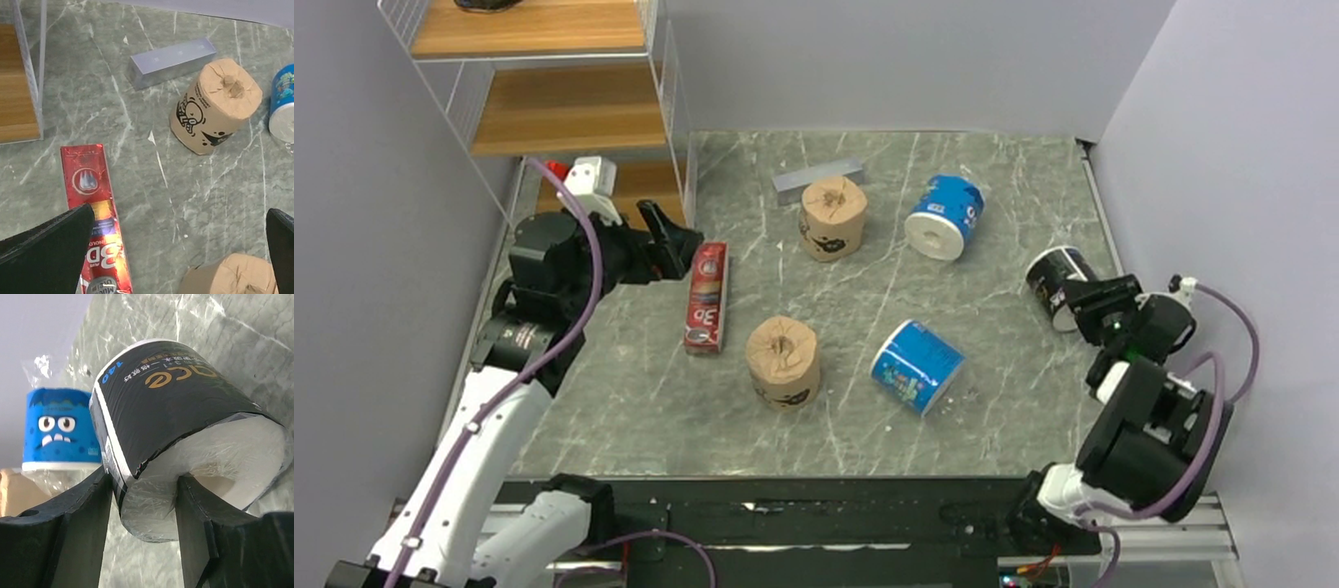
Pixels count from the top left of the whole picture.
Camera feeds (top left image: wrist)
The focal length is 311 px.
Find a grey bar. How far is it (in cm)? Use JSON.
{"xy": [172, 61], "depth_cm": 51.2}
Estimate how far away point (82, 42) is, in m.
0.507
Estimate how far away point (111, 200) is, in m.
0.386
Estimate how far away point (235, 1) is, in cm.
66.2
